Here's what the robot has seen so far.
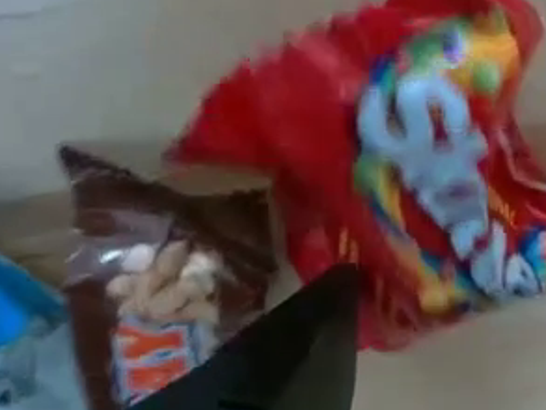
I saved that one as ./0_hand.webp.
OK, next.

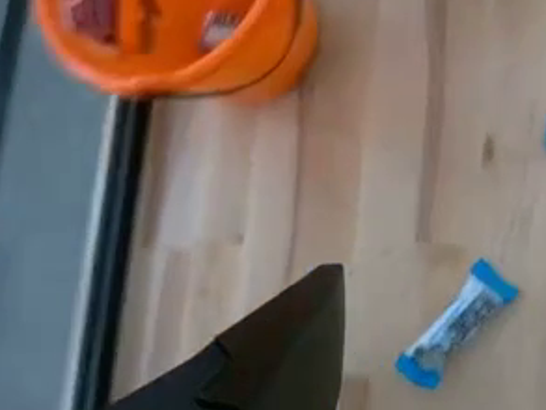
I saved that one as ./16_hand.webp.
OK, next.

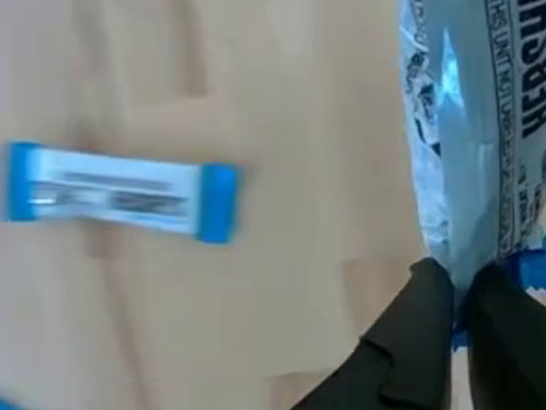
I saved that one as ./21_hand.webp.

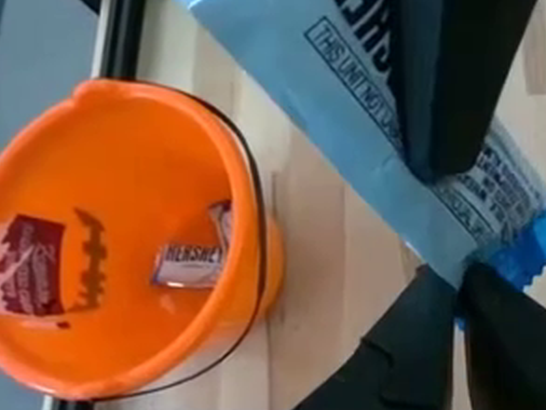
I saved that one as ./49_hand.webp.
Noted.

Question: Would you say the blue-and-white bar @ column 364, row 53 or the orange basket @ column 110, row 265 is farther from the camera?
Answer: The orange basket

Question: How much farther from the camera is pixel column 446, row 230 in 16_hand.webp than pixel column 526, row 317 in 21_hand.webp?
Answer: 33 cm

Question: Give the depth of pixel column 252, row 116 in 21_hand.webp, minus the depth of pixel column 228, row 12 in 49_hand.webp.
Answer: 18 cm

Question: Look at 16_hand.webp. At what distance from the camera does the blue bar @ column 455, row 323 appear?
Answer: 38 cm

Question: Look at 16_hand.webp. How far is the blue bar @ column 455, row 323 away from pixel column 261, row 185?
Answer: 18 cm

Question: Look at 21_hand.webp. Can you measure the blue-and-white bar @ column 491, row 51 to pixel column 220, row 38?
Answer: 20 cm

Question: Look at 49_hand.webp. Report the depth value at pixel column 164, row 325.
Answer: 44 cm

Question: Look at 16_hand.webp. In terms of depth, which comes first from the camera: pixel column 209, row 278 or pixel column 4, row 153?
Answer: Pixel column 209, row 278

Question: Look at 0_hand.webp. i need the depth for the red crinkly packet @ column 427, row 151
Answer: 8 cm

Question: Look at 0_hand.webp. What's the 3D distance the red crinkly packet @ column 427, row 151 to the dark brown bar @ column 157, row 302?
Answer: 6 cm

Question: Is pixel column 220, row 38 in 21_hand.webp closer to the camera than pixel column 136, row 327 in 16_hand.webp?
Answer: Yes

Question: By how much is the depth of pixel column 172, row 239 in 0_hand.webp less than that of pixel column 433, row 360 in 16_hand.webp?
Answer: 27 cm

